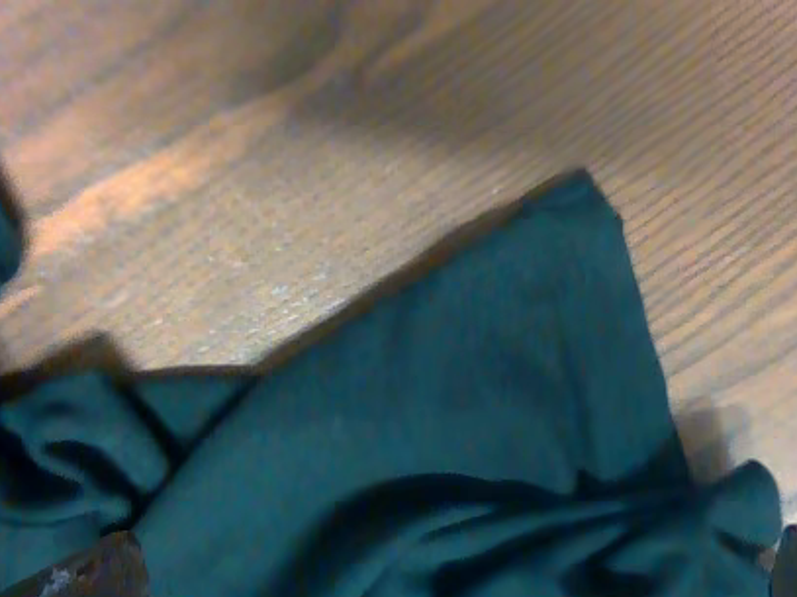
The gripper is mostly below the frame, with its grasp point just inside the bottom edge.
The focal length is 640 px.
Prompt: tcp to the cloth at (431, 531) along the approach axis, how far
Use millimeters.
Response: Still 108 mm.

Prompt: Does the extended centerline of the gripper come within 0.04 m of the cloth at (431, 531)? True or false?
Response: False.

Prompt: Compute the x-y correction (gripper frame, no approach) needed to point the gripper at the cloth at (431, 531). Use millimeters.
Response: You'd move 9 mm left and 83 mm down.

